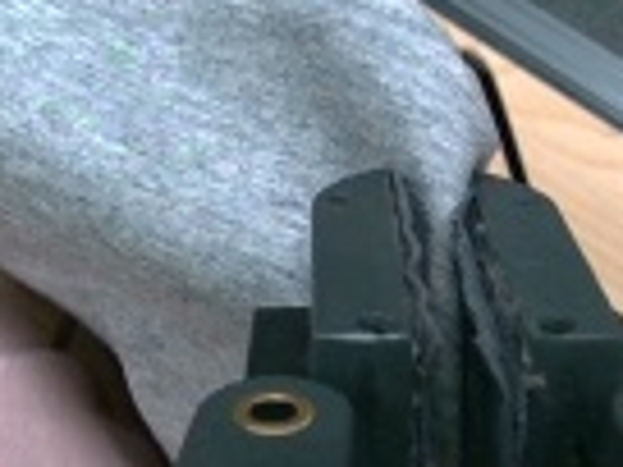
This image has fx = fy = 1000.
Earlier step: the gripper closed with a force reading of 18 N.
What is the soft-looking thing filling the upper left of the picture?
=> Grey heathered fabric
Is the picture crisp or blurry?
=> The picture is rather blurry and low in resolution.
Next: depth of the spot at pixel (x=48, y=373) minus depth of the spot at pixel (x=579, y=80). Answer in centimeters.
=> -109.9 cm
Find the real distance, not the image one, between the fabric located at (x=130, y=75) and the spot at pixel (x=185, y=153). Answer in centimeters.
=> 1.4 cm
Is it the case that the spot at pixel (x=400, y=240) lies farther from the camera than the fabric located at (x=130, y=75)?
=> no
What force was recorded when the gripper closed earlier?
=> 18 N
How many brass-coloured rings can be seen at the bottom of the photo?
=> There is one brass-coloured ring.
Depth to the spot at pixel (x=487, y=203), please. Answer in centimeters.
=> 9.9 cm
